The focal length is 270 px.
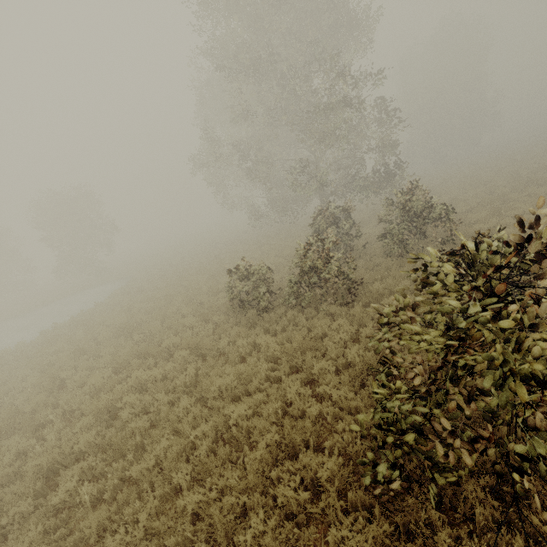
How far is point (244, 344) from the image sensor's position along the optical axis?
8773mm

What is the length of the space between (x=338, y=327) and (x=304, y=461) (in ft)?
13.8

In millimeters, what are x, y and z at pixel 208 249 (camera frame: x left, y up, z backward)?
(6691, 2437, -28359)

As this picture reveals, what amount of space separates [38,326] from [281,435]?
25.7 meters

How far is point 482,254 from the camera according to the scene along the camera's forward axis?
3.11 metres

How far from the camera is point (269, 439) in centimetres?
498

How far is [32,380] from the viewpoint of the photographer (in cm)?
1099

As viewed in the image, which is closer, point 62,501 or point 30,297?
point 62,501

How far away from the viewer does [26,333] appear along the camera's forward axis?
20.9 metres

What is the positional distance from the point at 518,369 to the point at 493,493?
2.44 m

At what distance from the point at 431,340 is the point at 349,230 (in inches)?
460

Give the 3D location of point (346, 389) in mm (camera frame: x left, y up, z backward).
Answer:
(-1580, -2504, -5914)

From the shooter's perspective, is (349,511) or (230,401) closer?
(349,511)

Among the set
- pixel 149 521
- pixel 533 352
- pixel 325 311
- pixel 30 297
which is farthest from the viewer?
pixel 30 297

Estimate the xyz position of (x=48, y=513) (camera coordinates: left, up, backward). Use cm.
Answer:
(432, -460, -524)

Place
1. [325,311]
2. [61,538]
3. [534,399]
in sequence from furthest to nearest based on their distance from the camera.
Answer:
[325,311]
[61,538]
[534,399]

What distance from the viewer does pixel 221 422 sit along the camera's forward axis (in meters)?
6.07

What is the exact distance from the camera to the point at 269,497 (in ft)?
14.1

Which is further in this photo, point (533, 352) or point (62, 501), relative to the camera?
point (62, 501)

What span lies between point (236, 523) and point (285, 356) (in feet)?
12.6
